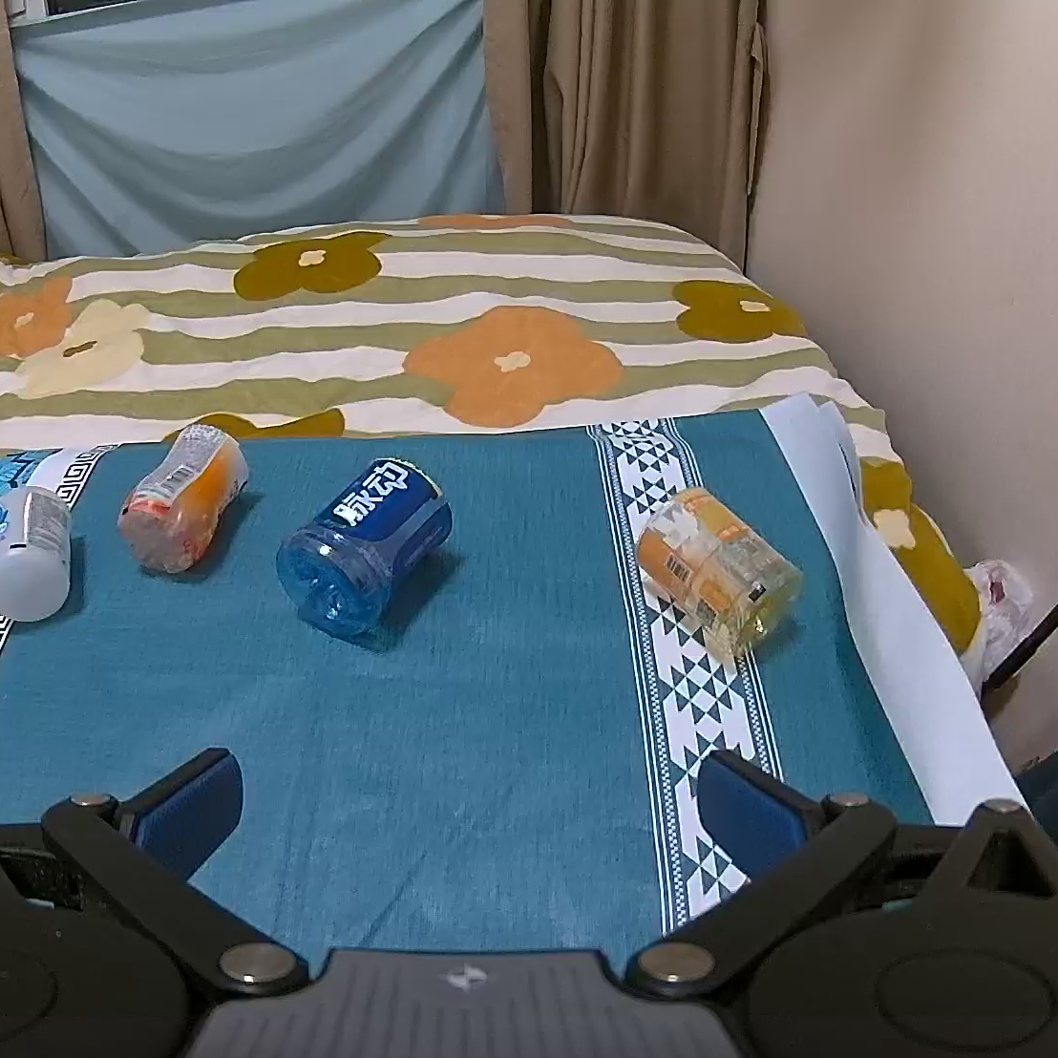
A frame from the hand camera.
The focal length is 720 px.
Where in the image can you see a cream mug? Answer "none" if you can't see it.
none

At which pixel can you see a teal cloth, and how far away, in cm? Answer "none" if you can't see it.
(454, 727), 35.6 centimetres

